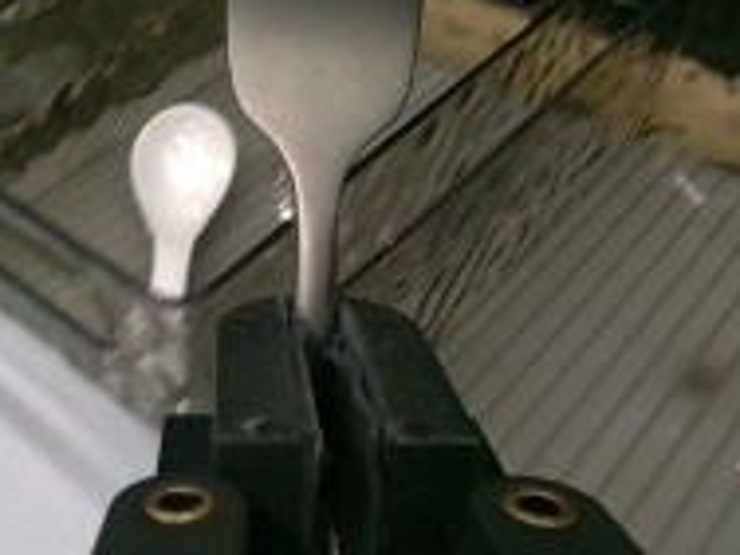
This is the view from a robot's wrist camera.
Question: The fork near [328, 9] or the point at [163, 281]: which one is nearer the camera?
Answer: The closer one is the fork near [328, 9].

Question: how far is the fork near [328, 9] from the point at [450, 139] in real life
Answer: The distance is about 20 cm.

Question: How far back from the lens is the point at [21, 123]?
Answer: 34 cm, roughly.

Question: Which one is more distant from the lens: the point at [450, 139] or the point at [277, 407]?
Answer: The more distant is the point at [450, 139].

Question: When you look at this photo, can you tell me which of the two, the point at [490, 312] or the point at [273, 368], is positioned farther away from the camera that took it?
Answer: Looks like the point at [490, 312].

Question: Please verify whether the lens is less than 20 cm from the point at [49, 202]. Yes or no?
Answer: no

